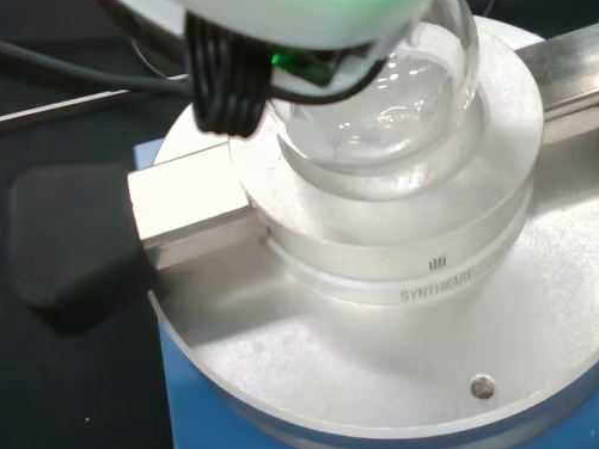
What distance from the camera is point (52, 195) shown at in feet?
0.597

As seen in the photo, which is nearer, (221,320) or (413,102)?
(413,102)

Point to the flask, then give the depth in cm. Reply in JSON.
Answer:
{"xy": [390, 109], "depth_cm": 15.2}

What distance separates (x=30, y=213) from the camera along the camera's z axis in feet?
0.587

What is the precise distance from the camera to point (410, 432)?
0.163 metres

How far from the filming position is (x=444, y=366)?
6.73 inches

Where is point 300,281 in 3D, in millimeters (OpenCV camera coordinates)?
(0, 15, 188)

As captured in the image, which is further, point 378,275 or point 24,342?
point 24,342

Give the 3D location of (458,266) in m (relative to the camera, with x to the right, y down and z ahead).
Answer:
(0.038, 0.010, 0.175)

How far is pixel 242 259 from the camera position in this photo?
194 millimetres

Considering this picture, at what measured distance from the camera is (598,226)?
0.611 ft

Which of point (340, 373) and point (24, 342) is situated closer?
point (340, 373)

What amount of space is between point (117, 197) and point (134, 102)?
0.188 m

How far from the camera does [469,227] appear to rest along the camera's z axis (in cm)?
16.5

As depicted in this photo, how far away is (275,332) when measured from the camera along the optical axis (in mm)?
182

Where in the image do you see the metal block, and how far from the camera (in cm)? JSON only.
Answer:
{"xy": [419, 246], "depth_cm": 16.4}

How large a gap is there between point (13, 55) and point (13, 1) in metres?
0.046

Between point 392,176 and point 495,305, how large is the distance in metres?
0.043
